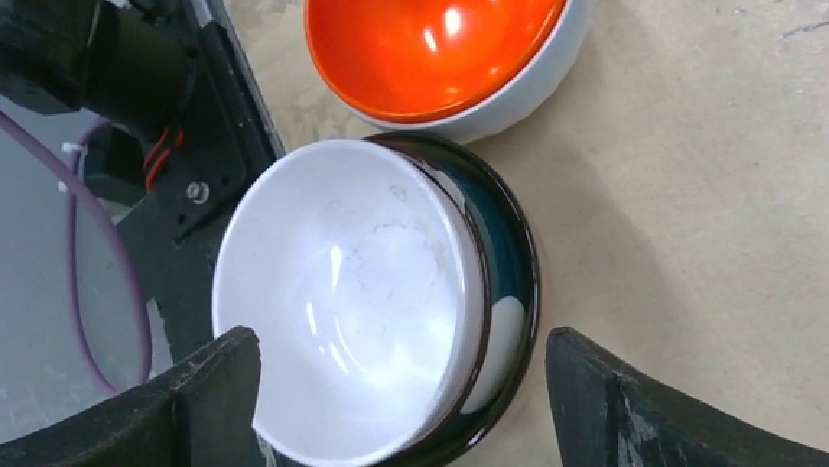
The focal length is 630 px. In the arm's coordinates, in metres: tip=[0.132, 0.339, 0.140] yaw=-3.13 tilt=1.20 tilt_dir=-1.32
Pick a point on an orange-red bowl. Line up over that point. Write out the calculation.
Orange-red bowl: at (433, 12)
Going straight down, the gripper lands at: (489, 358)
Error right in the image ≈ -0.035 m
Error up in the image ≈ 0.155 m
Image right, in the arm's axes = (cos(yaw), sin(yaw)) = (cos(-3.13), sin(-3.13)) = (-1.000, -0.012)
Image up, in the arm's axes = (-sin(yaw), cos(yaw)) = (0.012, -1.000)
Move = error right × image right + error up × image up = -0.035 × (-1.000, -0.012) + 0.155 × (0.012, -1.000) = (0.037, -0.155) m
New position = tip + move = (0.132, 0.339) + (0.037, -0.155) = (0.169, 0.184) m
Length of the move = √(0.037² + (-0.155)²) = 0.159 m
Lined up before moving (within 0.02 m)? 0.159 ≥ 0.02, so no
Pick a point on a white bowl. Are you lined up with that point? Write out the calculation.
White bowl: at (348, 271)
Going straight down, the gripper lands at: (489, 358)
Error right in the image ≈ -0.074 m
Error up in the image ≈ 0.043 m
Image right, in the arm's axes = (cos(yaw), sin(yaw)) = (cos(-3.13), sin(-3.13)) = (-1.000, -0.012)
Image up, in the arm's axes = (-sin(yaw), cos(yaw)) = (0.012, -1.000)
Move = error right × image right + error up × image up = -0.074 × (-1.000, -0.012) + 0.043 × (0.012, -1.000) = (0.075, -0.042) m
New position = tip + move = (0.132, 0.339) + (0.075, -0.042) = (0.207, 0.297) m
Length of the move = √(0.075² + (-0.042)²) = 0.086 m
Lined up (within 0.02 m)? 0.086 ≥ 0.02, so no
